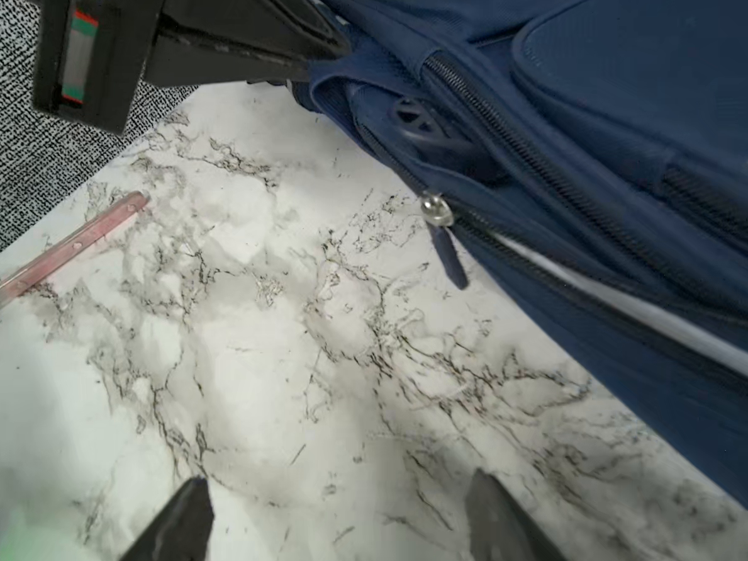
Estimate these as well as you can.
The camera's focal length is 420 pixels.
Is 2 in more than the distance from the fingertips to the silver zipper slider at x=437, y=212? no
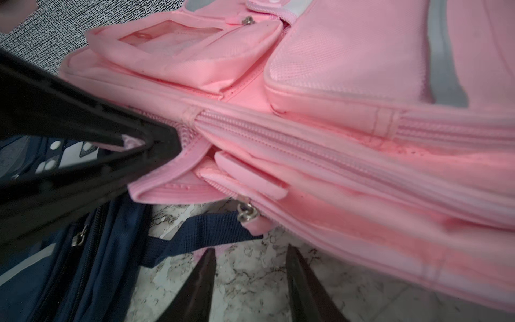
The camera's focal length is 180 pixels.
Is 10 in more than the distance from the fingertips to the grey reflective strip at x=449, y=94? yes
